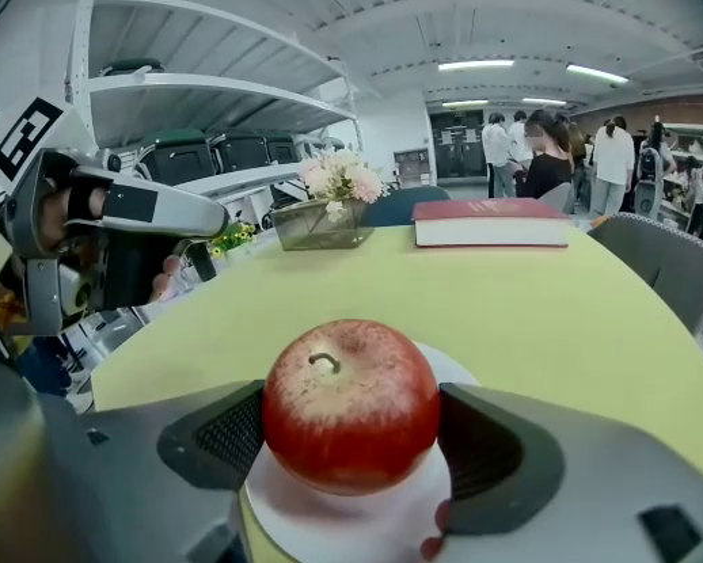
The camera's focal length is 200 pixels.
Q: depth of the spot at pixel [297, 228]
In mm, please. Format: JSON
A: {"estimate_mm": 434}
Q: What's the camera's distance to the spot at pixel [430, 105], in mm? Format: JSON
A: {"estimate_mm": 4322}
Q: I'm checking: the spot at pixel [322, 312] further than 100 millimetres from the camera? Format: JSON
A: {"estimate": true}
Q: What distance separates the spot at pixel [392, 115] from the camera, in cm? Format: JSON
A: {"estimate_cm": 419.1}
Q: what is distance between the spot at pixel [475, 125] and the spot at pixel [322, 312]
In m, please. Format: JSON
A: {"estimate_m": 6.874}
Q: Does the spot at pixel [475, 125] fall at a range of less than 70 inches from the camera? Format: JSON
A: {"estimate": false}
